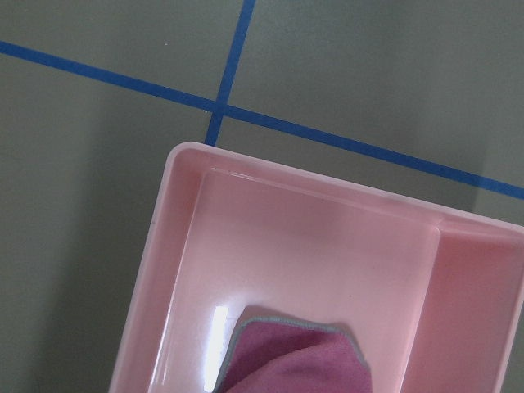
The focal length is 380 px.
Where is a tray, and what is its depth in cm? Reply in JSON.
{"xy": [188, 246], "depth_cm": 33.0}
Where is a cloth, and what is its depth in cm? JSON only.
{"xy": [295, 360], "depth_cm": 31.7}
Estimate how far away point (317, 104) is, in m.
0.334
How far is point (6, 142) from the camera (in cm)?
32.6
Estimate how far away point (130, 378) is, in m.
0.263
